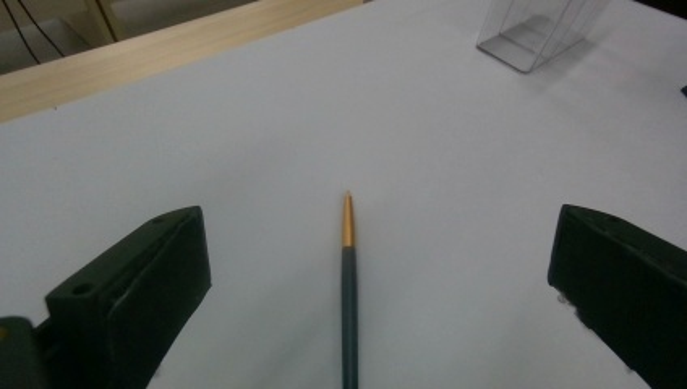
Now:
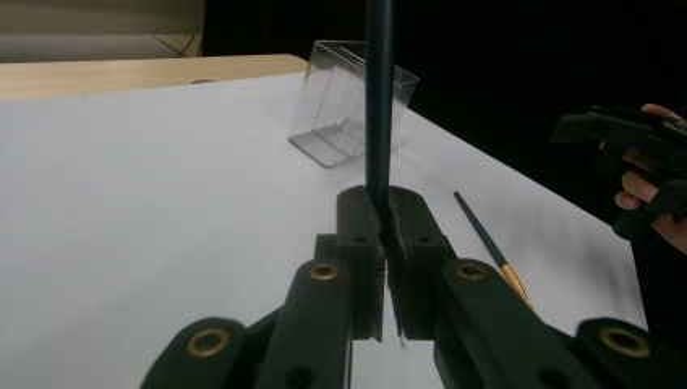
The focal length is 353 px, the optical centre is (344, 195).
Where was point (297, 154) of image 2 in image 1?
[489, 62]
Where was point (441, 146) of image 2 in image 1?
[655, 31]
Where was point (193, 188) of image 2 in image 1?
[404, 105]
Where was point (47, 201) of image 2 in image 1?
[303, 124]
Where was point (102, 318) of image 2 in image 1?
[374, 215]
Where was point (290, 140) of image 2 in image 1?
[479, 47]
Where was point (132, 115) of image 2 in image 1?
[332, 42]
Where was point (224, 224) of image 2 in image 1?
[440, 137]
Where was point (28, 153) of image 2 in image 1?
[275, 86]
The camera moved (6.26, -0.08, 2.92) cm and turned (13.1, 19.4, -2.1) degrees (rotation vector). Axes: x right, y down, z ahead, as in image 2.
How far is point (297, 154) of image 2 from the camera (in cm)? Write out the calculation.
Match in image 1: (489, 62)
Lens distortion: small
Corrected for the turn = (489, 62) rotated by (-13.1, -19.4, 2.1) degrees = (360, 158)
Disparity in x = 360 - 297 = 63 px
Pixels from centre = 360 - 344 = 16 px
Depth = (focal length * move right - pixels from centre * move ahead) / disparity = (353 * 6.26 - 16 * 2.92) / 63 = (2209.78 - 46.72) / 63 = 2163.06 / 63 = 34.3 cm
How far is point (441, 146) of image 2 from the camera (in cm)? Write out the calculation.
Match in image 1: (655, 31)
Lens distortion: small
Corrected for the turn = (655, 31) rotated by (-13.1, -19.4, 2.1) degrees = (478, 149)
Disparity in x = 478 - 441 = 37 px
Pixels from centre = 478 - 344 = 134 px
Depth = (focal length * move right - pixels from centre * move ahead) / disparity = (353 * 6.26 - 134 * 2.92) / 37 = (2209.78 - 391.28) / 37 = 1818.5 / 37 = 49.1 cm
